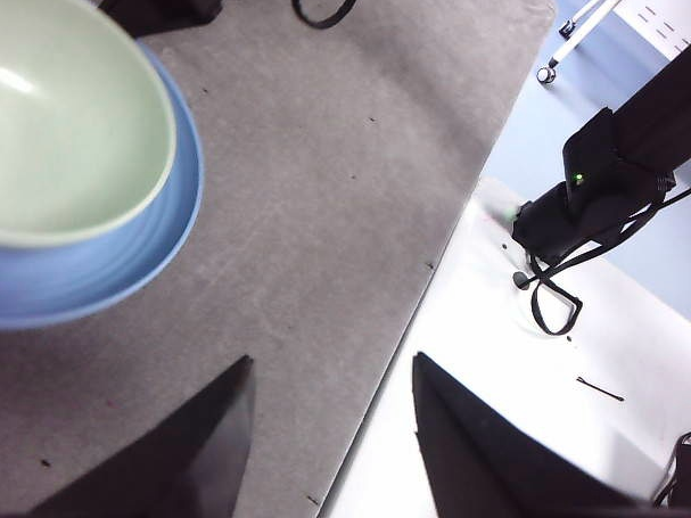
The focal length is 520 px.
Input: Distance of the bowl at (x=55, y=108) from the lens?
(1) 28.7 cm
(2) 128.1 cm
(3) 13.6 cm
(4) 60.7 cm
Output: 1
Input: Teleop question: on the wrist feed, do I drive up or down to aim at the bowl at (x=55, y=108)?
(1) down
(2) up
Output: 2
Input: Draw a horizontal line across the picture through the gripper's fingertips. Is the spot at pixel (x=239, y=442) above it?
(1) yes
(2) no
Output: 2
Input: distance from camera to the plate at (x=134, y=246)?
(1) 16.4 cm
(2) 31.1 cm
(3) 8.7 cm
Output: 2
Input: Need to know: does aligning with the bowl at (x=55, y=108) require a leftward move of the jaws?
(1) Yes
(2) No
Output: 1
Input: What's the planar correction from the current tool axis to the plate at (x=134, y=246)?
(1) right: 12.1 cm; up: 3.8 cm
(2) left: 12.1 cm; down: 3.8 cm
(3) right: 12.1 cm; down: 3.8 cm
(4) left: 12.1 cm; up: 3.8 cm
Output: 2
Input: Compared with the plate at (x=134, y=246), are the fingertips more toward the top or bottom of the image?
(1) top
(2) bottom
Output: 2
